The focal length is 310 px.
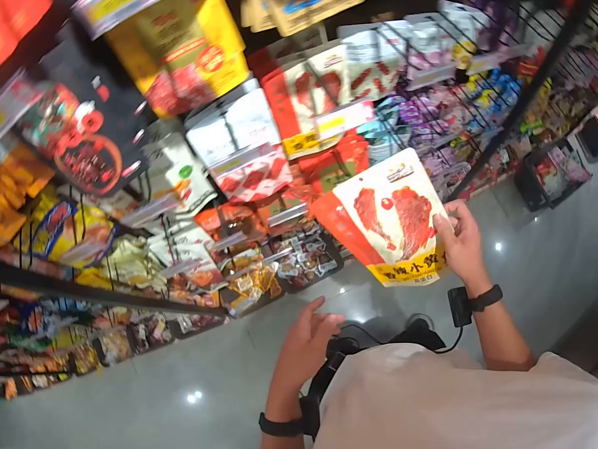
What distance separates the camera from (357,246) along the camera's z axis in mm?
539

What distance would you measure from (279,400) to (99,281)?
0.72 m

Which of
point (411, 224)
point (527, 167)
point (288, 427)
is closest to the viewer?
point (288, 427)

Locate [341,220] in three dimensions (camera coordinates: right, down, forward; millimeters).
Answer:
(69, -6, 509)

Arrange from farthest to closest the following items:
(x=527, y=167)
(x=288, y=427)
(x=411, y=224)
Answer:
1. (x=527, y=167)
2. (x=411, y=224)
3. (x=288, y=427)

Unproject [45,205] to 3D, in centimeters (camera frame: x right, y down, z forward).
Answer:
(-58.2, -3.6, 53.3)

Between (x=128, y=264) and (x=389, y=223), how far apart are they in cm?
70.7

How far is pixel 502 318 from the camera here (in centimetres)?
39.8

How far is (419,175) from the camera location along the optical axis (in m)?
0.43

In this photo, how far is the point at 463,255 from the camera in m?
0.43

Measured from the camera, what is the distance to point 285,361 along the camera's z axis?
409 mm

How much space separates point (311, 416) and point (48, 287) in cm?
164.0

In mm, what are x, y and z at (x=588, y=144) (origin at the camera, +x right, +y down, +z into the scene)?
(1805, -475, 1243)

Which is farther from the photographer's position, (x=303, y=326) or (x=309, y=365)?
(x=303, y=326)

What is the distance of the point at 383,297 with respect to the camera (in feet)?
4.80

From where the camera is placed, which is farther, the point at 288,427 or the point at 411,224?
the point at 411,224

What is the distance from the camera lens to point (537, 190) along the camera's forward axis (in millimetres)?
1255

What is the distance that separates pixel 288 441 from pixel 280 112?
0.59m

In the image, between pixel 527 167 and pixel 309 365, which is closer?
pixel 309 365

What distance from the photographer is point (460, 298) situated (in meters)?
0.46

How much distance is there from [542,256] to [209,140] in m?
1.70

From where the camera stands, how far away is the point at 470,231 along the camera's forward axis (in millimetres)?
430

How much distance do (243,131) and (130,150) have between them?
237mm
